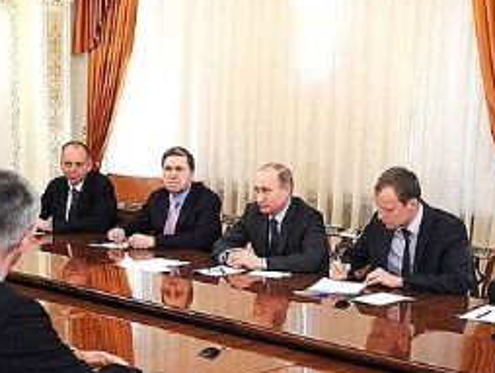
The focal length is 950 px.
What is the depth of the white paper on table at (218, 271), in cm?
414.8
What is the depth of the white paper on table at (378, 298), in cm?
357.6
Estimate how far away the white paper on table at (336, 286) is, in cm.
374.3
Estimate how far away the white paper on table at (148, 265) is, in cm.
427.1
